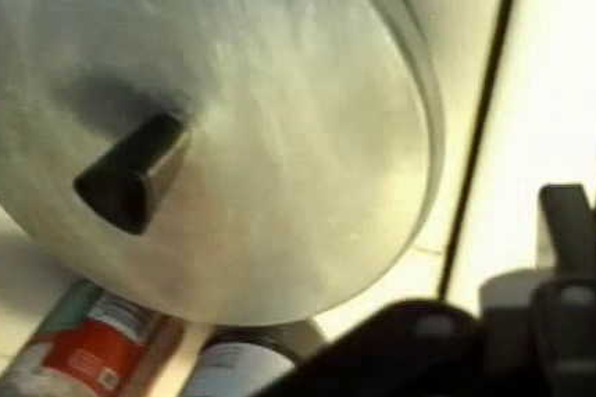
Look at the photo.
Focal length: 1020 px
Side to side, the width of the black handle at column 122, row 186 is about two centimetres.
